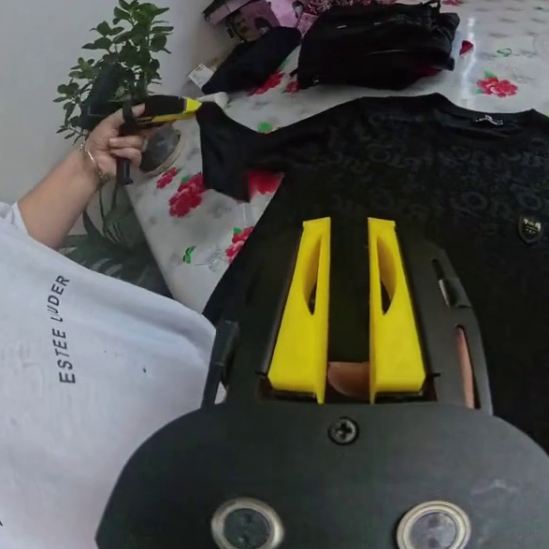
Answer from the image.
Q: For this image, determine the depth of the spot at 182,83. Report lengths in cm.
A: 122.0 cm
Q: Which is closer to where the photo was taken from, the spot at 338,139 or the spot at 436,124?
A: the spot at 436,124
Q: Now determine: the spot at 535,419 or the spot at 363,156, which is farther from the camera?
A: the spot at 363,156
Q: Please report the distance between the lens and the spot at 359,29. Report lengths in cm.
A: 47.5 cm
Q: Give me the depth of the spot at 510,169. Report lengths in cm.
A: 31.7 cm
